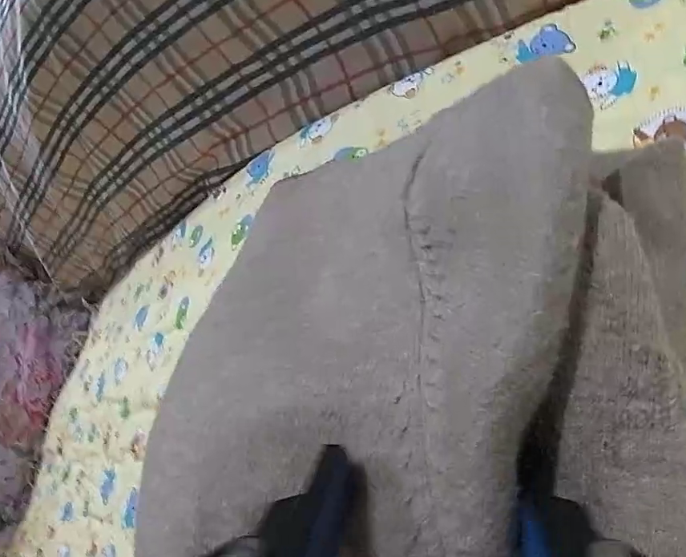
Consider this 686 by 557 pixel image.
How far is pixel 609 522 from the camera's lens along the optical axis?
8.7 cm

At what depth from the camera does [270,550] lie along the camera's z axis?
0.079 meters

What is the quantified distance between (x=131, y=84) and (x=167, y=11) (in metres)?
0.083

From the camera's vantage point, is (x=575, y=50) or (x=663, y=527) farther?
(x=575, y=50)

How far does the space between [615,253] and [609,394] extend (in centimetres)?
3.7

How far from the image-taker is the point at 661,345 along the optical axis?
10.3 cm

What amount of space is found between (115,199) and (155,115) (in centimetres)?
13.7

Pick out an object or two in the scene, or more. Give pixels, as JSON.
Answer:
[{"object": "garment", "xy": [397, 324]}]

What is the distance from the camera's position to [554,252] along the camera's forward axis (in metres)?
0.110

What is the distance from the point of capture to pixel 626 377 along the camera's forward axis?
10.1 centimetres

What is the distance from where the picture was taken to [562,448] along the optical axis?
99 millimetres

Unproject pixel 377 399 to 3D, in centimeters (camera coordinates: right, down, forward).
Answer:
(0.9, 3.1, 12.5)

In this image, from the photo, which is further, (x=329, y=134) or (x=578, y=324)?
(x=329, y=134)

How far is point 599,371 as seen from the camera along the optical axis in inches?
4.06

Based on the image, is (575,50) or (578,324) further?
(575,50)

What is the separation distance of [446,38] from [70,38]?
306 millimetres

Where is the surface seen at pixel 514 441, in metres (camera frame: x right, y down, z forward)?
(0.037, 0.035, 0.098)

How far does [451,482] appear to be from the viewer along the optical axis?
100mm
